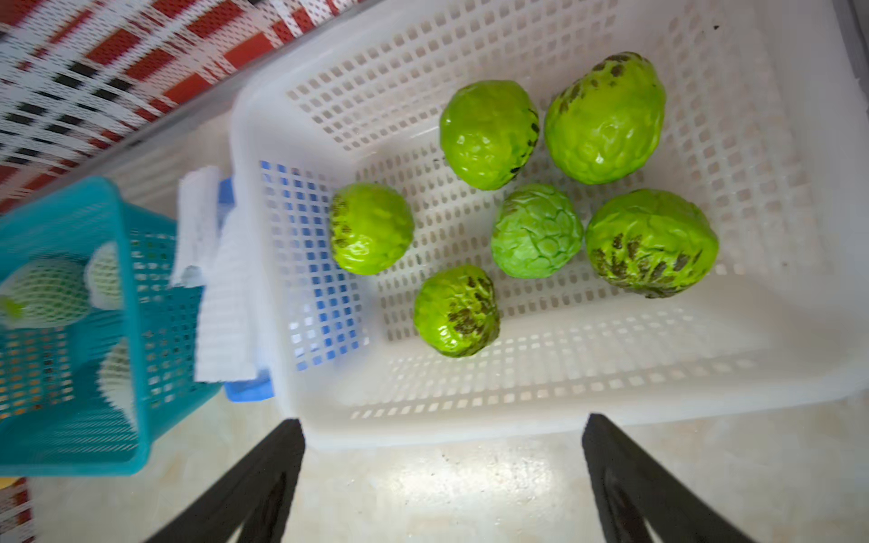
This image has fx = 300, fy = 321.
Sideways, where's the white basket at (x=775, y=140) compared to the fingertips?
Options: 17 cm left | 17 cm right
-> 17 cm right
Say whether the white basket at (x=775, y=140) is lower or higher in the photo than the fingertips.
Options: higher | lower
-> higher
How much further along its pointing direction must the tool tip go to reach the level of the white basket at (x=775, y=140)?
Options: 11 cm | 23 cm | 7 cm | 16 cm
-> 11 cm
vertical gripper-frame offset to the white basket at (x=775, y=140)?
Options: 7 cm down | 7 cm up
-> 7 cm up
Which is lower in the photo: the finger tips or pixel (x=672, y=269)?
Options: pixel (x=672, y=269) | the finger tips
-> the finger tips
